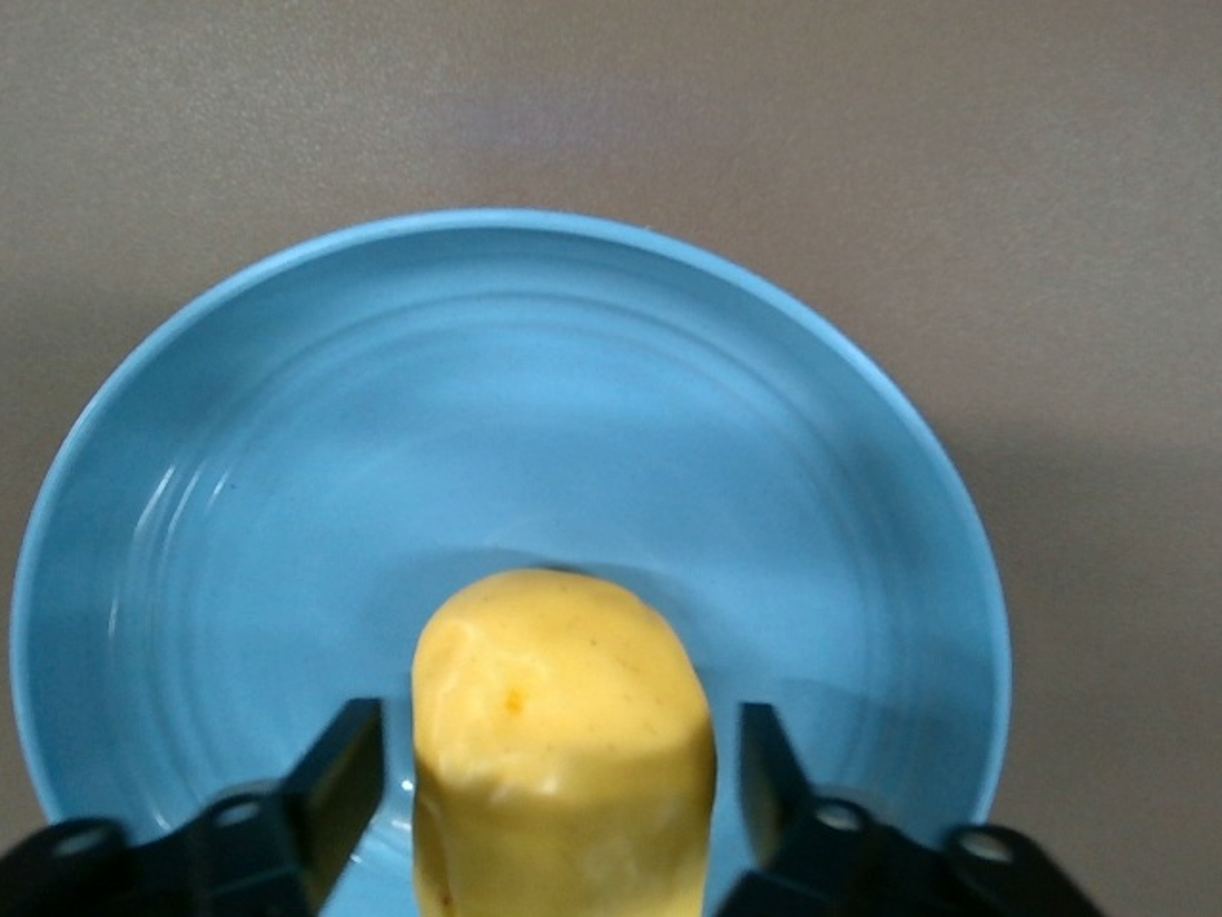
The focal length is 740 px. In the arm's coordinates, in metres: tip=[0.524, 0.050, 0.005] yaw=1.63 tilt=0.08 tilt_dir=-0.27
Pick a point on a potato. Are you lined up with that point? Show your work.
Potato: at (562, 736)
Going straight down, the gripper lands at: (567, 730)
Error right in the picture ≈ 0.003 m
Error up in the picture ≈ 0.020 m
Picture right, in the arm's axes = (cos(yaw), sin(yaw)) = (cos(1.63), sin(1.63)) = (-0.059, 0.998)
Picture up, in the arm's axes = (-sin(yaw), cos(yaw)) = (-0.998, -0.059)
Move = error right × picture right + error up × picture up = 0.003 × (-0.059, 0.998) + 0.020 × (-0.998, -0.059) = (-0.020, 0.002) m
New position = tip + move = (0.524, 0.050) + (-0.020, 0.002) = (0.504, 0.052) m
Length of the move = √((-0.020)² + 0.002²) = 0.02010 m
Lined up (within 0.02 m)? 0.02010 ≥ 0.02, so no
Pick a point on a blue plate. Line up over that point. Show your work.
Blue plate: at (518, 402)
Going straight down, the gripper lands at: (567, 730)
Error right in the picture ≈ -0.008 m
Error up in the picture ≈ 0.074 m
Picture right, in the arm's axes = (cos(yaw), sin(yaw)) = (cos(1.63), sin(1.63)) = (-0.059, 0.998)
Picture up, in the arm's axes = (-sin(yaw), cos(yaw)) = (-0.998, -0.059)
Move = error right × picture right + error up × picture up = -0.008 × (-0.059, 0.998) + 0.074 × (-0.998, -0.059) = (-0.073, -0.012) m
New position = tip + move = (0.524, 0.050) + (-0.073, -0.012) = (0.451, 0.038) m
Length of the move = √((-0.073)² + (-0.012)²) = 0.074 m
Lined up already (within 0.02 m)? 0.074 ≥ 0.02, so no
